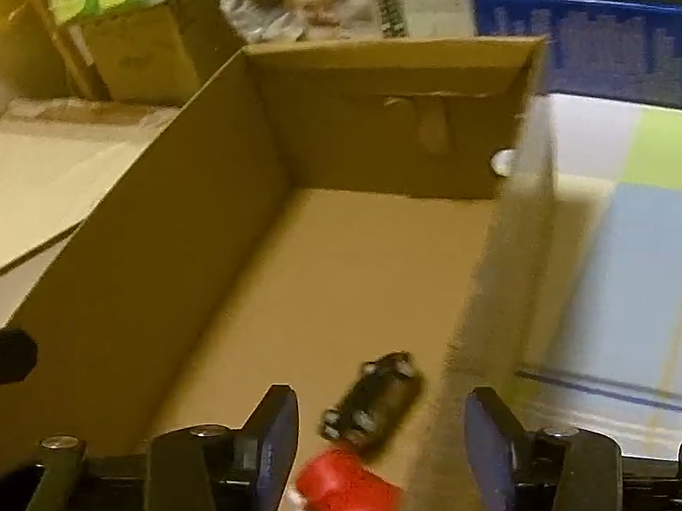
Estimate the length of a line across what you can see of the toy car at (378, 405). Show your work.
Real size ≈ 3.6 cm
Edges: (350, 384), (403, 424)
Apparent size = √((403 − 350)² + (424 − 384)²) = 66 px
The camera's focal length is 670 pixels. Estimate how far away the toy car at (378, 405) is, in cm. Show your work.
Depth = focal length × real size ÷ apparent size = 670 × 3.6 ÷ 66 = 36.5 cm
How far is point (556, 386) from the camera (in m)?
0.350
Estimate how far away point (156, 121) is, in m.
1.254
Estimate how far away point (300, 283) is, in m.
0.448
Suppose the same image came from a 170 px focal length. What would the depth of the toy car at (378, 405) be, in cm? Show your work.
Depth = focal length × real size ÷ apparent size = 170 × 3.6 ÷ 66 = 9.3 cm
